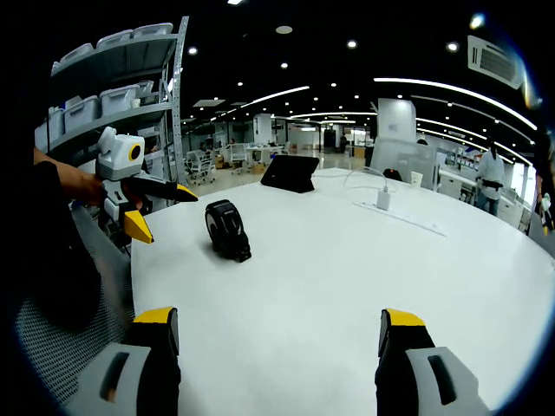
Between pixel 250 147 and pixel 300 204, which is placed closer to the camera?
pixel 300 204

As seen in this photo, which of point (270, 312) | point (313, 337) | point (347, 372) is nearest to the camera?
point (347, 372)

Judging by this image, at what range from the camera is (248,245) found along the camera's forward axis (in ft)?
0.98

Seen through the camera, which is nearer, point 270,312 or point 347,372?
point 347,372

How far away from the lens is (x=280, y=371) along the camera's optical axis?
0.422 feet

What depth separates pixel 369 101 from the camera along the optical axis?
13.018 feet

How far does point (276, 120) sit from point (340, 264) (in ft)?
17.99

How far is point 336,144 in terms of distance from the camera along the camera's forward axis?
15.317 feet

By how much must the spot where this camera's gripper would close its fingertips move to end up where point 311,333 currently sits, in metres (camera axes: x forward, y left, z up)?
(0.043, -0.030, -0.059)

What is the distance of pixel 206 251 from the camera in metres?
0.32

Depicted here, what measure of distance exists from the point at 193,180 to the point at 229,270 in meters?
4.35

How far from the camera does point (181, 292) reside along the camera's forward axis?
221mm

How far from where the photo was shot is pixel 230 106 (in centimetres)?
467.6

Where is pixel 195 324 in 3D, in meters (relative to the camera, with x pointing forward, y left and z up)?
(0.175, 0.099, -0.122)

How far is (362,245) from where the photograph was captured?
317 millimetres

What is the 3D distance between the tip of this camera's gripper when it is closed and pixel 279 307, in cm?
9.0

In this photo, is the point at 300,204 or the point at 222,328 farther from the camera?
the point at 300,204

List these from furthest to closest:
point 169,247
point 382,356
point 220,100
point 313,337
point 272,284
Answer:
point 220,100 > point 169,247 > point 272,284 > point 313,337 > point 382,356

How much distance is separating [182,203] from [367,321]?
24.96 inches

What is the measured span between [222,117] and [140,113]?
4958mm

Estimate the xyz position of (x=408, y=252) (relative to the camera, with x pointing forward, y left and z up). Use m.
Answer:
(0.285, -0.246, -0.061)

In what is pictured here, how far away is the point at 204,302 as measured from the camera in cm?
20.7

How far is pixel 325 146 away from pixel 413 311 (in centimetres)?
512.0

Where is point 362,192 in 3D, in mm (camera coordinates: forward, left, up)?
(622, -305, 103)

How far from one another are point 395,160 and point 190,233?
1194mm

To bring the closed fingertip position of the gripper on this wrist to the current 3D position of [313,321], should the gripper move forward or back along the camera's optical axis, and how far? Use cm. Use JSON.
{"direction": "forward", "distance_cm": 5.7}

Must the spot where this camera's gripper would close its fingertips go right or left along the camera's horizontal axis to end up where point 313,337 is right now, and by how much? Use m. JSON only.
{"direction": "right", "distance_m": 0.031}
